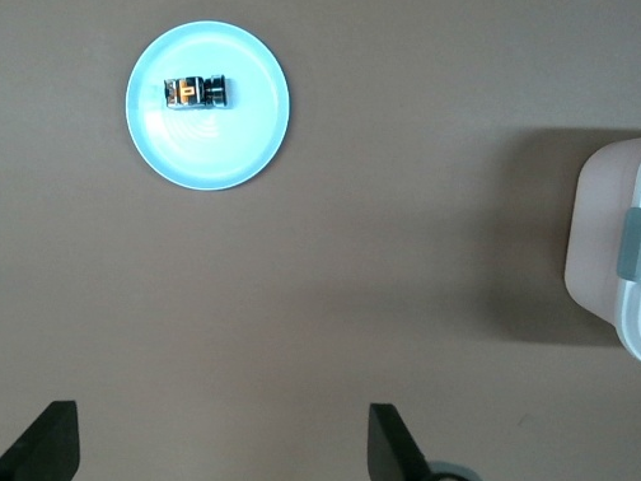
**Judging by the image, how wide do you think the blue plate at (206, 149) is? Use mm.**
About 185 mm across.

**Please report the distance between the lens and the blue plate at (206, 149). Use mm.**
Close to 576 mm.

